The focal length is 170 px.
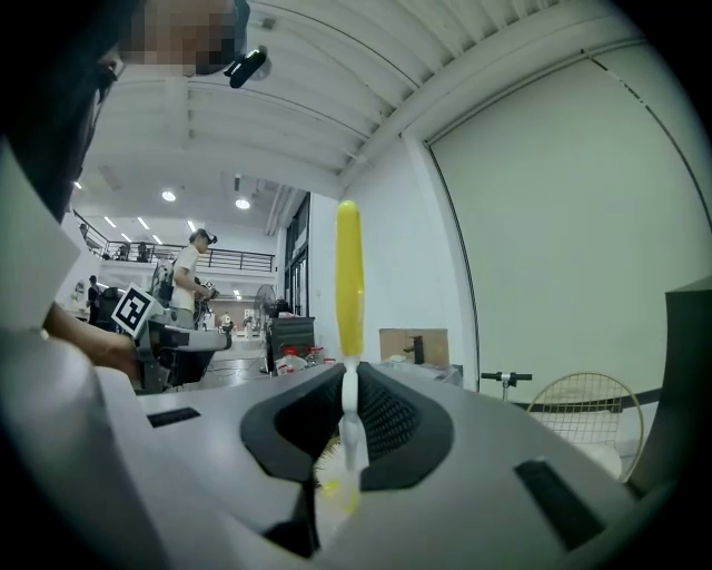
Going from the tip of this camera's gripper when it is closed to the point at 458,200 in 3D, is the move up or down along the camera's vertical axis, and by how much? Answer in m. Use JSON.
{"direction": "up", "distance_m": 0.639}

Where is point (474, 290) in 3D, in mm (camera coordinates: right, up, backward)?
(778, -61, -955)

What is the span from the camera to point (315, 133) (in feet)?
4.52

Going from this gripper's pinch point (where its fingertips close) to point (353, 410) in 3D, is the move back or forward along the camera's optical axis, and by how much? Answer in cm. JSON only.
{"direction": "back", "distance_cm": 1.9}

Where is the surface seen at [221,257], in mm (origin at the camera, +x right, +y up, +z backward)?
(-5399, 931, -5720)

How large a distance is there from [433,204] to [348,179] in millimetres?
1288

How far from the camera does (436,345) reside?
3.056ft

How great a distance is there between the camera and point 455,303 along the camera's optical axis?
0.87 meters

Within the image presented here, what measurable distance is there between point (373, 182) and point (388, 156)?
305 mm

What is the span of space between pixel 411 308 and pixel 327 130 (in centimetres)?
190.0

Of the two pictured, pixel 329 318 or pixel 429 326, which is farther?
pixel 329 318

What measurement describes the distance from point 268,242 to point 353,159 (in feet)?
20.86

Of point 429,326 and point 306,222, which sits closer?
point 429,326

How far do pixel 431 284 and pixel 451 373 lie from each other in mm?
562

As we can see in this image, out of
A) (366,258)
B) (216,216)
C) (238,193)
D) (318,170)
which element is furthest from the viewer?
(216,216)

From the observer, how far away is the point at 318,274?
2599mm

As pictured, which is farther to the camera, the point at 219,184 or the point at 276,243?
the point at 276,243

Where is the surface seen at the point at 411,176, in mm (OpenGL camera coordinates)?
(462, 860, -1213)

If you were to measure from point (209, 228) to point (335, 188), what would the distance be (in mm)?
6789

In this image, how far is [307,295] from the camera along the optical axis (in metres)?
3.79

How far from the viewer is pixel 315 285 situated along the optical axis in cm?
268.8

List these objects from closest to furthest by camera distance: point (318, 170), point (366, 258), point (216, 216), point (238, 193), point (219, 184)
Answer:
1. point (366, 258)
2. point (318, 170)
3. point (219, 184)
4. point (238, 193)
5. point (216, 216)

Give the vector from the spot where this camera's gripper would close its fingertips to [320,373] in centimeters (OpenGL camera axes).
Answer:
(-1.3, -0.2, 1.6)

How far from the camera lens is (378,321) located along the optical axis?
1440 millimetres

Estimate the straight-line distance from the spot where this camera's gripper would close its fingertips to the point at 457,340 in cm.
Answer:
98.0

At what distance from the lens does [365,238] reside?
1.67m

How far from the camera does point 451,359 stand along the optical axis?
33.40 inches
